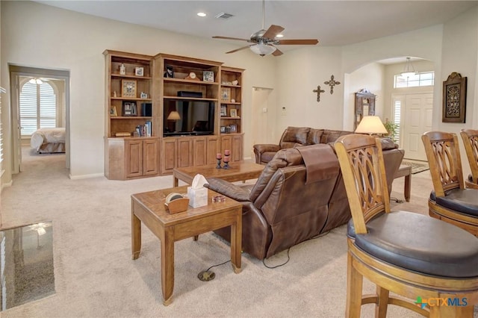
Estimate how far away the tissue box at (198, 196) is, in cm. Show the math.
Edges: (197, 188), (197, 208)
Real size ≈ 14.3 cm
Size in pixels = 208 - 188 = 20 px
Focal length ≈ 290 px
Depth = focal length × real size / size in pixels = 290 × 14.3 / 20 = 207.3 cm
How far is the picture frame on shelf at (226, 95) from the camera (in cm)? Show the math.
Edges: (226, 87), (226, 101)
Real size ≈ 34.9 cm
Size in pixels = 101 - 87 = 14 px
Depth = focal length × real size / size in pixels = 290 × 34.9 / 14 = 722.9 cm
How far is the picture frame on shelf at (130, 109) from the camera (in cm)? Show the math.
Edges: (122, 108), (136, 108)
Real size ≈ 28.9 cm
Size in pixels = 136 - 122 = 14 px
Depth = focal length × real size / size in pixels = 290 × 28.9 / 14 = 598.6 cm
